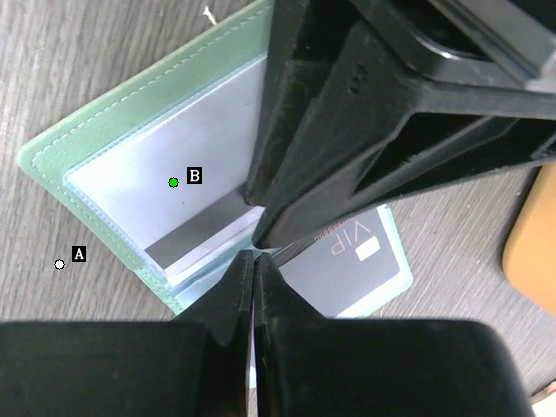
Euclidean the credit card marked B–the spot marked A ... 5.1 cm.
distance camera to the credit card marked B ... 12.9 cm.
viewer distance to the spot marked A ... 13.0 cm.
